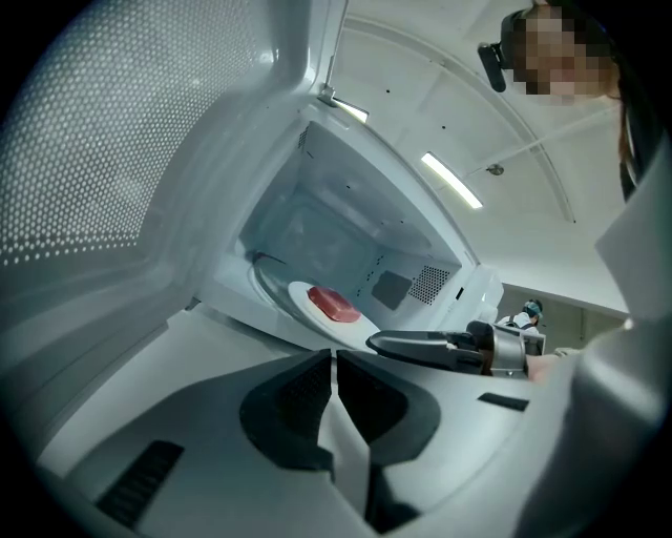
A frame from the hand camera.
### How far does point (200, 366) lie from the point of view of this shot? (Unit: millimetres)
91 mm

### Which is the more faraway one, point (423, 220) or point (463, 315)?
point (463, 315)

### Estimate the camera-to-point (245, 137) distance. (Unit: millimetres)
75 mm

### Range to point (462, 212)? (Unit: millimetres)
2709 mm

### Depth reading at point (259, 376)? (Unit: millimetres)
64 mm

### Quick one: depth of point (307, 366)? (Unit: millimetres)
81 mm

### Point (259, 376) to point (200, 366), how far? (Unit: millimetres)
79 mm

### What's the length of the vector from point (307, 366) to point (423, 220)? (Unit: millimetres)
196 mm

